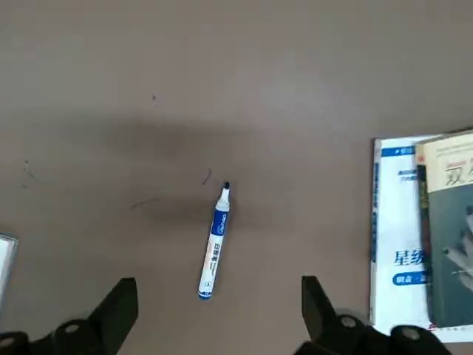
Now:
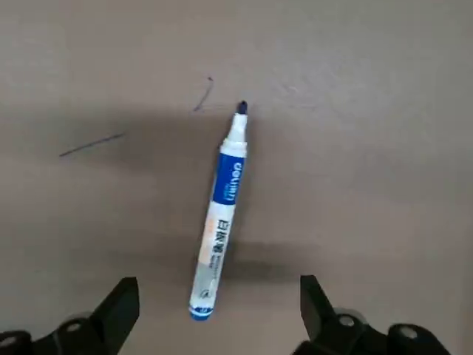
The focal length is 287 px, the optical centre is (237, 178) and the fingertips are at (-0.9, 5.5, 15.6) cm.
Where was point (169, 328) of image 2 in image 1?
[185, 304]
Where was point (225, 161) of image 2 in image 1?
[217, 213]
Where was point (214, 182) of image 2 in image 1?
[212, 224]
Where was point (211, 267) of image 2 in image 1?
[210, 269]
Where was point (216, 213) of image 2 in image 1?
[213, 240]
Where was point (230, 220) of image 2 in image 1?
[221, 244]
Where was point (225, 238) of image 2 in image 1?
[218, 253]
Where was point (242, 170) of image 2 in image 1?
[226, 218]
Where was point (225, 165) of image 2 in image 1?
[217, 215]
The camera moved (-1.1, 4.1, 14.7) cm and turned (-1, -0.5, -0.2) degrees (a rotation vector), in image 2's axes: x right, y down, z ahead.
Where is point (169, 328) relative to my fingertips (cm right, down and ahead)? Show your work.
Match in image 1: (185, 304)
Lens distortion: small
Without the rotation = (185, 304) rotated by (1, 0.5, 0.2) degrees = (188, 298)
Disparity in y = 298 - 328 = -30 px
Pixels from centre = 298 - 178 = 120 px
Depth = (focal length * move down - pixels from centre * move ahead) / disparity = (287 * 4.1 - 120 * 14.7) / (-30) = (1176.7 - 1764) / (-30) = -587.3 / (-30) = 19.6 cm
Right of the camera = (x - centre x) * depth / focal length = (169 - 237) * 19.6 / 287 = -4.6 cm
Down from the camera = (y - centre y) * depth / focal length = (328 - 178) * 19.6 / 287 = 10.2 cm
From the fingertips = (right, down, depth) - fingertips = (-4.6, 10.2, 19.6) - (-0.9, 5.5, 15.6) = (-3.7, 4.7, 4.0) cm
Would the fingertips close on that exact spot? no
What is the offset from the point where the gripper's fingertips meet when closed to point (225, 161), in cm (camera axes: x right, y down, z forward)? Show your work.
Match in image 1: (217, 213)
Lens distortion: small
Without the rotation = (217, 213) rotated by (1, 0.5, 0.2) degrees = (219, 208)
Disparity in y = 208 - 161 = 47 px
Pixels from centre = 208 - 178 = 30 px
Depth = (focal length * move down - pixels from centre * move ahead) / disparity = (287 * 4.1 - 30 * 14.7) / 47 = (1176.7 - 441) / 47 = 735.7 / 47 = 15.7 cm
Right of the camera = (x - centre x) * depth / focal length = (225 - 237) * 15.7 / 287 = -0.7 cm
Down from the camera = (y - centre y) * depth / focal length = (161 - 178) * 15.7 / 287 = -0.9 cm
From the fingertips = (right, down, depth) - fingertips = (-0.7, -0.9, 15.7) - (-0.9, 5.5, 15.6) = (0.2, -6.4, 0.1) cm
Would the fingertips close on that exact spot? no
